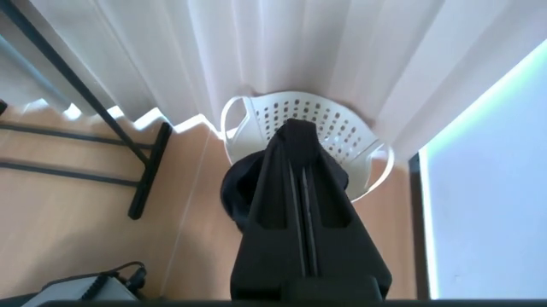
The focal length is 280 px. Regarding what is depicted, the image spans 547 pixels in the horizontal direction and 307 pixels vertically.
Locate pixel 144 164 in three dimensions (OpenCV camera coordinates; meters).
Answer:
(-0.483, 0.038, 1.049)

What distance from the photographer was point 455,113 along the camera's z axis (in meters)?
0.802

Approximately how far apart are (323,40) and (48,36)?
0.839 metres

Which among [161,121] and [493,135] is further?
[161,121]

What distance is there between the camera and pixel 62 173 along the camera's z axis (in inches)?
42.52

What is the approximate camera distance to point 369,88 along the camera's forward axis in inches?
31.52

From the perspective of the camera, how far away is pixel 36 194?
104.3cm

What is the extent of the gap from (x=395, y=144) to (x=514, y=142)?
1.422 feet

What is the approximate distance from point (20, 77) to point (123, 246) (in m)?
0.809

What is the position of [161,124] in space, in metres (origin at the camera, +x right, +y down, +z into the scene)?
(-0.465, -0.125, 1.171)

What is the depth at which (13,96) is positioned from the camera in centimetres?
114.4

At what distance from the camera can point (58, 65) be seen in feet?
1.959

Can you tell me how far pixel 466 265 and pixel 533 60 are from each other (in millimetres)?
523

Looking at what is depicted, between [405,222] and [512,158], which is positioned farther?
[405,222]

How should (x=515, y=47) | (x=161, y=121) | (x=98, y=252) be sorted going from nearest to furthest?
1. (x=515, y=47)
2. (x=98, y=252)
3. (x=161, y=121)

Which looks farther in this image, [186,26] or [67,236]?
[67,236]

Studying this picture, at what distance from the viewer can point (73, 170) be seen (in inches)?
42.92

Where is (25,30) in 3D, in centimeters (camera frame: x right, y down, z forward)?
(-47.0, -23.8, 51.7)

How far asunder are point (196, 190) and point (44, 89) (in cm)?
72.4

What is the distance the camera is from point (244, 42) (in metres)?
0.744

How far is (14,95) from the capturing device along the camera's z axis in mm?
1144

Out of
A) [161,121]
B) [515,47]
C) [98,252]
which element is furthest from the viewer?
[161,121]

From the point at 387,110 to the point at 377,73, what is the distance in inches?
6.39
